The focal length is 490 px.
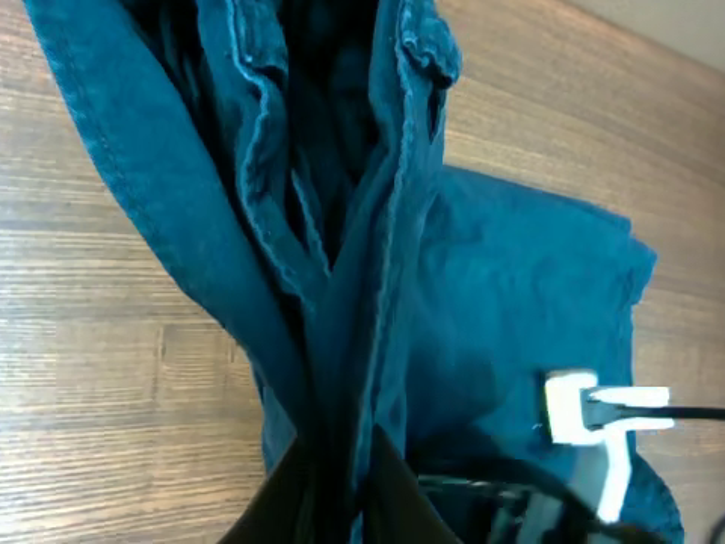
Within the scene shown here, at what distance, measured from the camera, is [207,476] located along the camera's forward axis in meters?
0.25

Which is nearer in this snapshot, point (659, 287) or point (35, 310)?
point (35, 310)

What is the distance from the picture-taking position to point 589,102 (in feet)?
1.37

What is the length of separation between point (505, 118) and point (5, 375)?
1.150ft

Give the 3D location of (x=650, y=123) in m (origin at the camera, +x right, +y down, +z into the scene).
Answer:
(0.265, -0.137, 0.457)

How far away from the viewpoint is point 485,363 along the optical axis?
1.089ft

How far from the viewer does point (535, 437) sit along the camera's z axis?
334mm

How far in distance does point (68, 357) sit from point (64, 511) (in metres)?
0.07

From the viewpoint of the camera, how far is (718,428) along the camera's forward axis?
474 mm

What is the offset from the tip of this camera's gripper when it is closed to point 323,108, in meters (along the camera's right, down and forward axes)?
(-0.014, -0.112, 0.138)

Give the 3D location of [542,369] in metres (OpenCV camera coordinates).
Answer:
(0.128, 0.069, 0.352)

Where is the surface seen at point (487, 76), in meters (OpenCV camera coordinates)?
(0.092, -0.145, 0.365)

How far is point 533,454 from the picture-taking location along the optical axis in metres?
0.33

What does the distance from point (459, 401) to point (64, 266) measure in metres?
0.24

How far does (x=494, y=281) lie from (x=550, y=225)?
0.07 meters

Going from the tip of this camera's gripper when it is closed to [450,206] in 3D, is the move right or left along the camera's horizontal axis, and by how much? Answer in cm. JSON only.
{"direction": "right", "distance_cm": 6.2}

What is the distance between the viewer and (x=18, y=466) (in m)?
0.21

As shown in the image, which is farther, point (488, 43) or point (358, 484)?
point (488, 43)

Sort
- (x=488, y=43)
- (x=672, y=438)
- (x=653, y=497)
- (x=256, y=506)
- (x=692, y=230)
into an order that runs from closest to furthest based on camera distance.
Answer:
1. (x=256, y=506)
2. (x=488, y=43)
3. (x=653, y=497)
4. (x=672, y=438)
5. (x=692, y=230)

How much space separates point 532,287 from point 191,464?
0.829 ft

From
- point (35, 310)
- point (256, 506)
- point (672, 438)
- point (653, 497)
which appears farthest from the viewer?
point (672, 438)

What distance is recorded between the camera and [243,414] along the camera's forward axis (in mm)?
264

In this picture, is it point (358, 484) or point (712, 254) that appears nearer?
point (358, 484)

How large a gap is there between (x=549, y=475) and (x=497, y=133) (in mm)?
235

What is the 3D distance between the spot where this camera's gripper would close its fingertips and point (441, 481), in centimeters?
17.7

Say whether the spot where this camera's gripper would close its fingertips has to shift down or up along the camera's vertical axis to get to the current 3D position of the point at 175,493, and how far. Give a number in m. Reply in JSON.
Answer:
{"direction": "down", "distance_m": 0.079}

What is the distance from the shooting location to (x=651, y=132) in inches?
17.97
